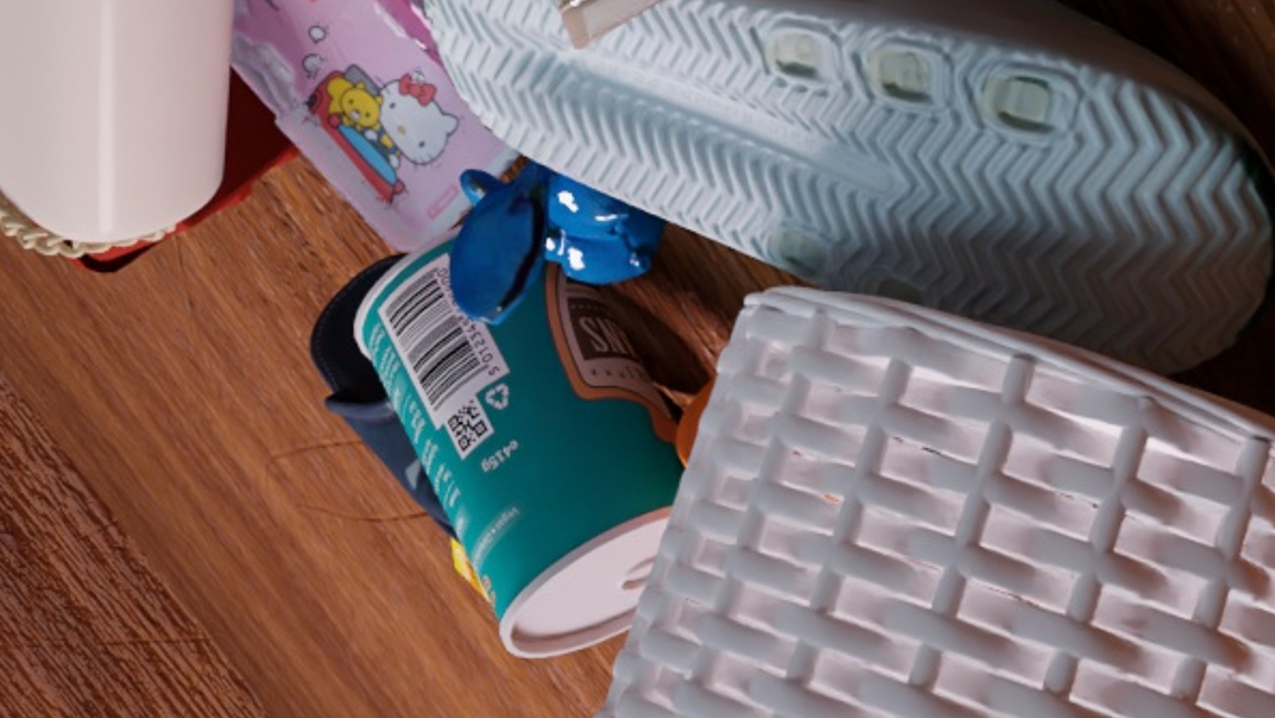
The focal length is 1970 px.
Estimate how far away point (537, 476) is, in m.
0.727
